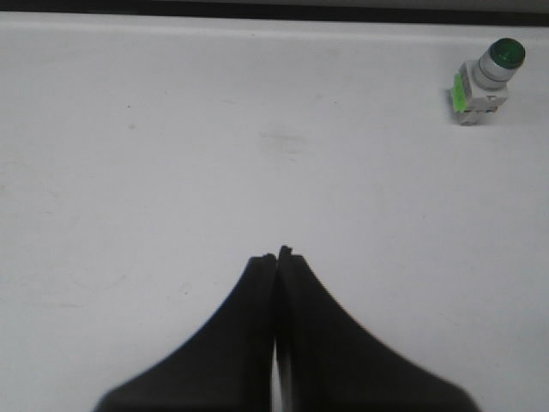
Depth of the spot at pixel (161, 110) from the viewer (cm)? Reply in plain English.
Estimated at 35.9 cm.
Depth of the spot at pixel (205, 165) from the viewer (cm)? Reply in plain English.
Estimated at 34.4 cm.
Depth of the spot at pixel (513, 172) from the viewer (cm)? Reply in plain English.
Estimated at 36.7 cm.
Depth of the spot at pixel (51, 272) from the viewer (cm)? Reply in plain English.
Estimated at 30.2 cm.
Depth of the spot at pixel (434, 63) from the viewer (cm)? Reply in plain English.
Estimated at 40.4 cm.
